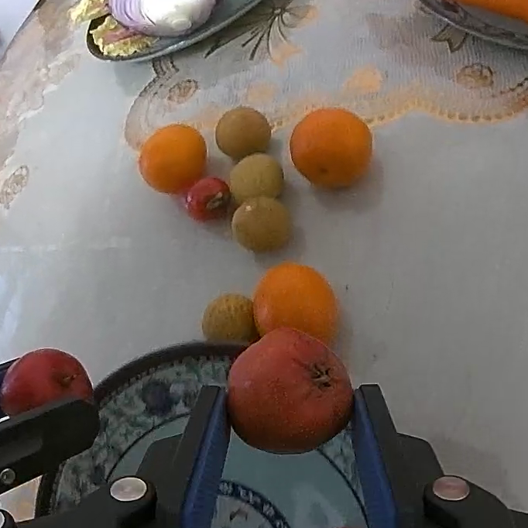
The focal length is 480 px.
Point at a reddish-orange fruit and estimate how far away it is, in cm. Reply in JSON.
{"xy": [290, 390], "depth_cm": 10.8}
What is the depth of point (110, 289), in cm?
23.6
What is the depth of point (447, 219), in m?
0.19
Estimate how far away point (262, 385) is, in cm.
11.0
